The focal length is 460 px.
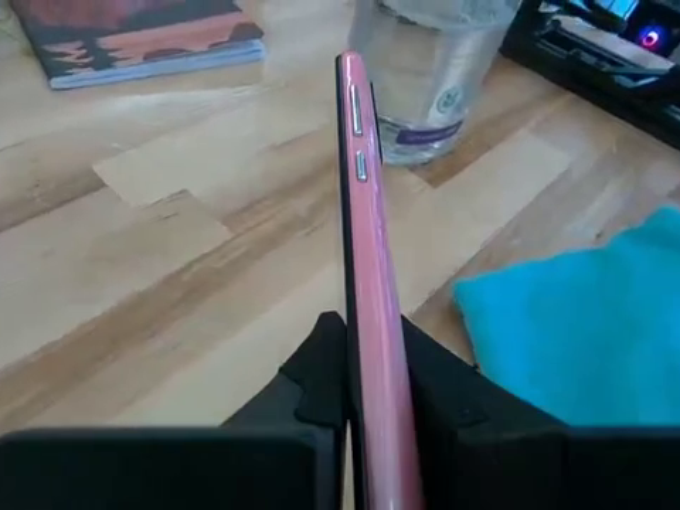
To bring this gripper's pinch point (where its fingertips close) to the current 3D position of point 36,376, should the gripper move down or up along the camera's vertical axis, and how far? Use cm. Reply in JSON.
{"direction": "down", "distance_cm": 2.7}

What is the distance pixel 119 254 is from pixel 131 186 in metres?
0.047

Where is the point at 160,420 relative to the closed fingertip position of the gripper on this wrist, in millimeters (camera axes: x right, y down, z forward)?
(-75, 43, 63)

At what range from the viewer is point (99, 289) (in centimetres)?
20.1

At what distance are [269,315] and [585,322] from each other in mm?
156

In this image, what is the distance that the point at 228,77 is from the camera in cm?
32.8

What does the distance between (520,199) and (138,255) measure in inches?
9.18

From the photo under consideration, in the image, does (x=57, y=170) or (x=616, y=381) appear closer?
(x=616, y=381)

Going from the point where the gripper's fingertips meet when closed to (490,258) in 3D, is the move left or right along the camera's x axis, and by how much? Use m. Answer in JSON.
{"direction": "right", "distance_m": 0.079}

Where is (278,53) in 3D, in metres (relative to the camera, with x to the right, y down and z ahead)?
(-0.049, -0.160, 0.362)

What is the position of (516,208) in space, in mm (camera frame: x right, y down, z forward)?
(112, -29, 294)

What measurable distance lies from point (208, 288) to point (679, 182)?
350 mm

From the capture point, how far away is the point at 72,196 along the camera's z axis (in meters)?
0.231

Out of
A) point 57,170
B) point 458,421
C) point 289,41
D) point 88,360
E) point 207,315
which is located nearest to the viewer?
point 458,421

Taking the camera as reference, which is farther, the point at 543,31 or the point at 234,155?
the point at 543,31

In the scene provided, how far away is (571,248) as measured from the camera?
0.916ft

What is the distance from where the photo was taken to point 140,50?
1.027ft

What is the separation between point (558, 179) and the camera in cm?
32.5

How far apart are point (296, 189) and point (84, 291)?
0.124 meters

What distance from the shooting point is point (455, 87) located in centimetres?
26.2

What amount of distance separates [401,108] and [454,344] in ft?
0.456

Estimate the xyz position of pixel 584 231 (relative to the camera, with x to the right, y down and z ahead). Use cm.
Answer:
(15.4, -1.5, 29.3)

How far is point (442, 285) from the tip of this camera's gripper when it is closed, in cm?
14.1

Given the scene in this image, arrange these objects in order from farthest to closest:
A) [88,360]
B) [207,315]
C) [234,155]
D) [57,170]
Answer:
[234,155]
[57,170]
[207,315]
[88,360]

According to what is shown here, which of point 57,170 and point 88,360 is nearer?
point 88,360

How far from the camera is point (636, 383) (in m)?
0.208

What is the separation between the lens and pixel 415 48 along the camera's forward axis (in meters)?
0.247
